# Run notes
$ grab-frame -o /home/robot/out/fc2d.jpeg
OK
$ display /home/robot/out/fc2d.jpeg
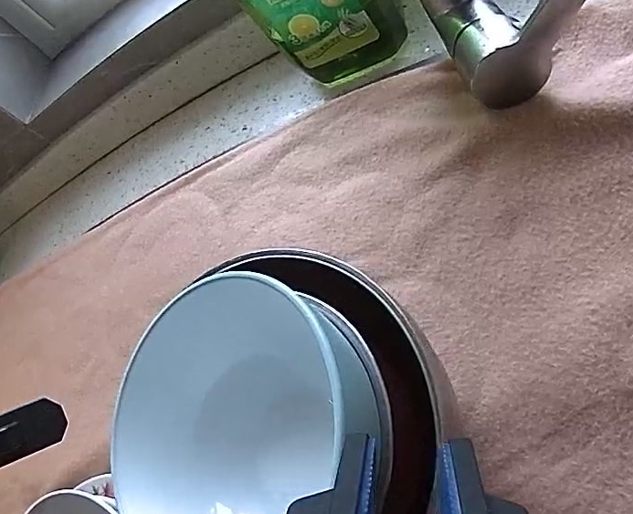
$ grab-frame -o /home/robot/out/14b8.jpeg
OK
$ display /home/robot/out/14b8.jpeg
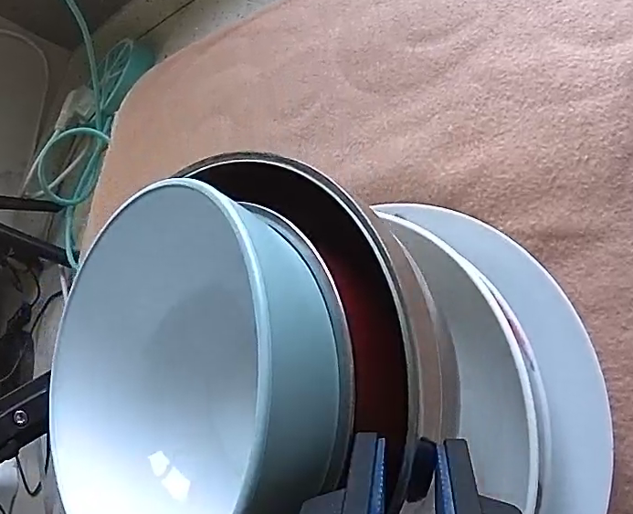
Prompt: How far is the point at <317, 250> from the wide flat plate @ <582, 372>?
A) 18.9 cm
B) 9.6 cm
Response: B

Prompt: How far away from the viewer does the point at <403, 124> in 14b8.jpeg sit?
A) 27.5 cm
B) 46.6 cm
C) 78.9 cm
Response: A

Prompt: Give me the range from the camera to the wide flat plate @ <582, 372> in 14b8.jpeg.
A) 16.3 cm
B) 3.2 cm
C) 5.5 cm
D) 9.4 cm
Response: A

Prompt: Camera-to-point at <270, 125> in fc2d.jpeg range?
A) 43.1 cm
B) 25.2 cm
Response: A

